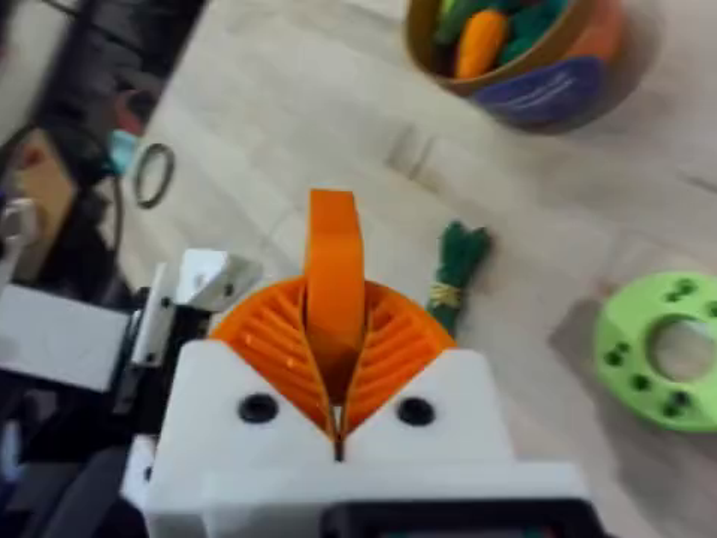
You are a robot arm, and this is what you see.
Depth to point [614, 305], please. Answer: 13.6in
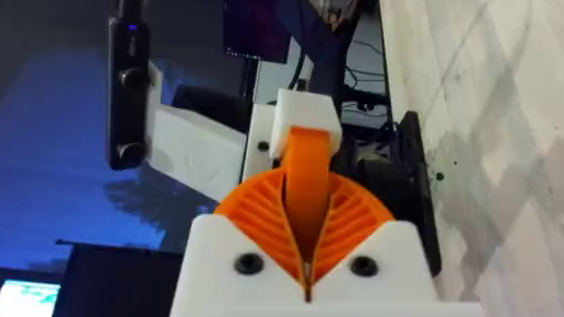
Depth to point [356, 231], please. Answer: 6.3in
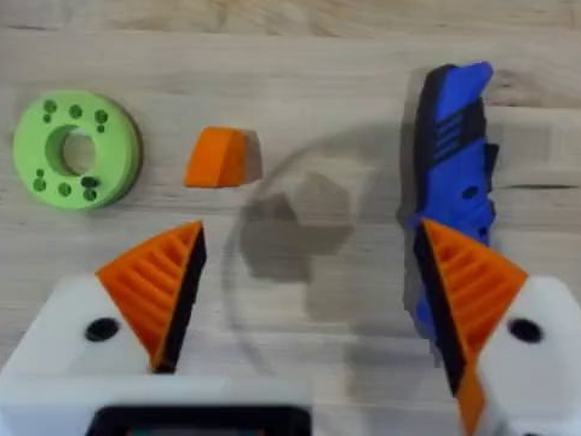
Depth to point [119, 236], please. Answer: 13.9in
